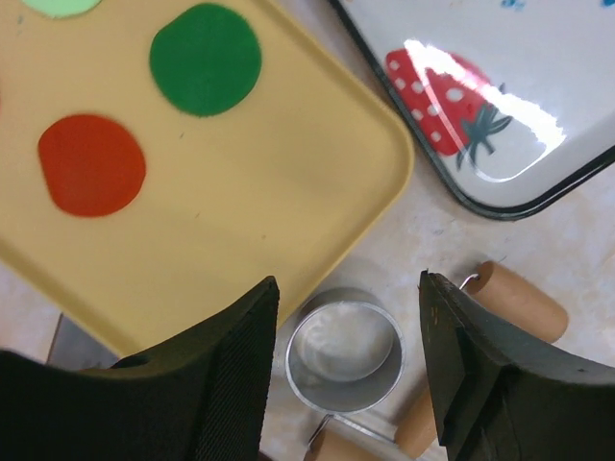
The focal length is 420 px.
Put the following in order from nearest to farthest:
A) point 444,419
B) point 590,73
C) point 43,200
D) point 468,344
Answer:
1. point 468,344
2. point 444,419
3. point 590,73
4. point 43,200

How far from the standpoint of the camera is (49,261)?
27.4cm

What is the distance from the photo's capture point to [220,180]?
0.26m

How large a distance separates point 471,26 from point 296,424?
0.28 metres

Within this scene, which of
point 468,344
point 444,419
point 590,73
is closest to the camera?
point 468,344

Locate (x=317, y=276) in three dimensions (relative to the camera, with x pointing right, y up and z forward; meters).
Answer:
(0.007, -0.028, 0.258)

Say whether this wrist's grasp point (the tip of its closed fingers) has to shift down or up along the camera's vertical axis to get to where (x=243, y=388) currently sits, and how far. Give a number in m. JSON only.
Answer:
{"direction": "down", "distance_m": 0.017}

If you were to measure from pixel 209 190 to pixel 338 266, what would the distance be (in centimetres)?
9.3

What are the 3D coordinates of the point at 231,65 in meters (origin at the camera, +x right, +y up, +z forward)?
(-0.044, 0.096, 0.247)

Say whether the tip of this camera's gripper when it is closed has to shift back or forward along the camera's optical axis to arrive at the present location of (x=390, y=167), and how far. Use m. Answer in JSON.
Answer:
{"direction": "forward", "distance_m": 0.104}

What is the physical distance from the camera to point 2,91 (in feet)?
0.86

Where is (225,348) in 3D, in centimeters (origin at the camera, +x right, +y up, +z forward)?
(-1.6, -2.4, 8.6)

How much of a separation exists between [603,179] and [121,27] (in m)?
0.31

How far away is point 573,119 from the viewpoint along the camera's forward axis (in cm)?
24.1

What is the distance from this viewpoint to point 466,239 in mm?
259

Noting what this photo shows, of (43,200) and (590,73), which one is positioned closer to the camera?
(590,73)

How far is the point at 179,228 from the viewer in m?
0.27

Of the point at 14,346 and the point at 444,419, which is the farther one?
the point at 14,346

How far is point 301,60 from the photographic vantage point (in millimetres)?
249

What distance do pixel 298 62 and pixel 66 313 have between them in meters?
0.21

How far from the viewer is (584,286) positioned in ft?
0.85

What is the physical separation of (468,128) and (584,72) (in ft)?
0.26

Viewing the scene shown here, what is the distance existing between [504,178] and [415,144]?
0.06 meters

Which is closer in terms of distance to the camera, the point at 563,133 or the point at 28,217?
the point at 563,133

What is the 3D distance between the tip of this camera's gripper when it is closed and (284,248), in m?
0.12

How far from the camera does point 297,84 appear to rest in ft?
0.82

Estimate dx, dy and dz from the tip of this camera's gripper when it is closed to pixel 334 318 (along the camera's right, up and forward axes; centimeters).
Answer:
(0.1, -3.8, 12.2)
